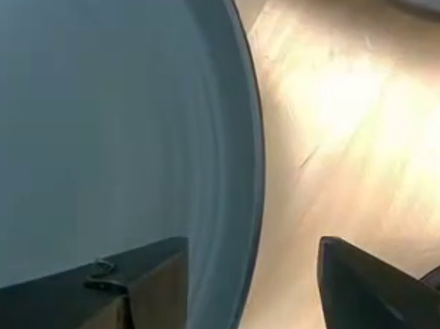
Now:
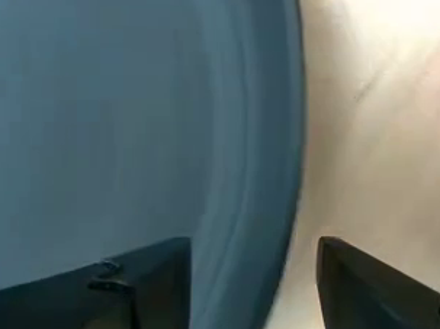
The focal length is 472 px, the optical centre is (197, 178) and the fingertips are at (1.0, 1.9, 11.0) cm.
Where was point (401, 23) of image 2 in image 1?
[329, 117]
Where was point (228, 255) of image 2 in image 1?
[205, 278]
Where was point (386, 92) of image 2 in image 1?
[320, 163]
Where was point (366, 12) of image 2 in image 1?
[305, 107]
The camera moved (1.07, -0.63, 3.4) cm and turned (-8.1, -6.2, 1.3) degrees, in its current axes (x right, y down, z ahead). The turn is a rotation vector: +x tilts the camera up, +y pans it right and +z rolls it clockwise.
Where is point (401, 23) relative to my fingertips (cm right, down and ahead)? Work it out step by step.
Match in image 1: (329, 117)
Lens distortion: small
Without the rotation = (329, 117) rotated by (8.1, 6.2, -1.3) degrees = (389, 40)
Shift in y = 40 - 23 = 17 px
Pixels from centre = 40 - 178 = -138 px
Depth = (focal length × move down - pixels from centre × move ahead) / shift = (472 × (-0.63) - (-138) × 3.4) / 17 = (-297.36 - (-469.2)) / 17 = 171.84 / 17 = 10.1 cm
Right of the camera = (x - centre x) × depth / focal length = (401 - 197) × 10.1 / 472 = 4.4 cm
Down from the camera = (y - centre y) × depth / focal length = (23 - 178) × 10.1 / 472 = -3.3 cm
Offset = (right, down, depth) - fingertips = (4.4, -3.3, 10.1) - (1.0, 1.9, 11.0) = (3.4, -5.2, -0.9) cm
Between the fingers? no
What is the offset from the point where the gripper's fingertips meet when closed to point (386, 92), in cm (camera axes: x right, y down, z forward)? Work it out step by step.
Match in image 1: (320, 163)
Lens distortion: small
Without the rotation = (320, 163) rotated by (8.1, 6.2, -1.3) degrees = (378, 90)
Shift in x = 378 - 386 = -8 px, too small to triangulate
Estimated depth ≈ 11.0 cm
Right of the camera = (x - centre x) × depth / focal length = (386 - 197) × 11.0 / 472 = 4.4 cm
Down from the camera = (y - centre y) × depth / focal length = (92 - 178) × 11.0 / 472 = -2.0 cm
Offset = (right, down, depth) - fingertips = (4.4, -2.0, 11.0) - (1.0, 1.9, 11.0) = (3.4, -3.9, 0.0) cm
Between the fingers? no
